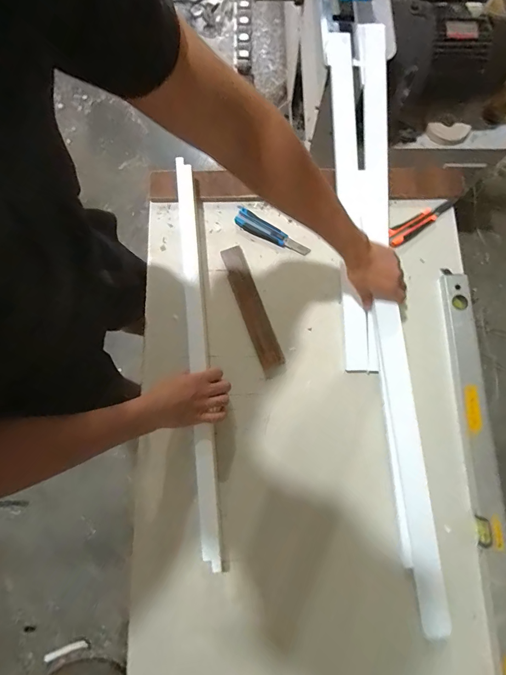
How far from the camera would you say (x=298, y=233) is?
740 millimetres

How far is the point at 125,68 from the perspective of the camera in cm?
30.1

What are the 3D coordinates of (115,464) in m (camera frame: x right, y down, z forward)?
(-0.532, 0.484, 1.409)

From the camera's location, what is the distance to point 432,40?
2.663 feet

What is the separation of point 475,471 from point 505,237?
1.397 meters

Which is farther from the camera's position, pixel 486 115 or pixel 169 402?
pixel 486 115

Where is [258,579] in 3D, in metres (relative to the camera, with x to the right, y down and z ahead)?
(0.012, 0.442, 0.673)

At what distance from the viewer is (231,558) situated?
26.61 inches

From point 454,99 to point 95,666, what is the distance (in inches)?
80.53

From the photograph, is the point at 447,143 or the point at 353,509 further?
the point at 447,143

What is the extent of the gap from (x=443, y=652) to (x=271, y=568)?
0.323m

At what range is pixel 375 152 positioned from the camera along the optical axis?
705mm

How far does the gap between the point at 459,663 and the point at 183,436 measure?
0.625 metres

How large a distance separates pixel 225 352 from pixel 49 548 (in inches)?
49.02

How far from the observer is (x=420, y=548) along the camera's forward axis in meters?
0.628

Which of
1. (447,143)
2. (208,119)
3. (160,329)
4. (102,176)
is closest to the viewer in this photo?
(208,119)

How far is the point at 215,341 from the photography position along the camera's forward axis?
72.2cm

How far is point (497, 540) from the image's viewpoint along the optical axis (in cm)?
63.3

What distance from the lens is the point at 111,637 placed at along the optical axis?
130.6cm

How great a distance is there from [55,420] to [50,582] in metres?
1.272

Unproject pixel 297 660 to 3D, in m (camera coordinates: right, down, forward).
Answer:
(0.081, 0.566, 0.653)

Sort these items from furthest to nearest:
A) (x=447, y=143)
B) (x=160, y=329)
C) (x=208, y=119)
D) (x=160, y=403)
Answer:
(x=447, y=143), (x=160, y=329), (x=160, y=403), (x=208, y=119)
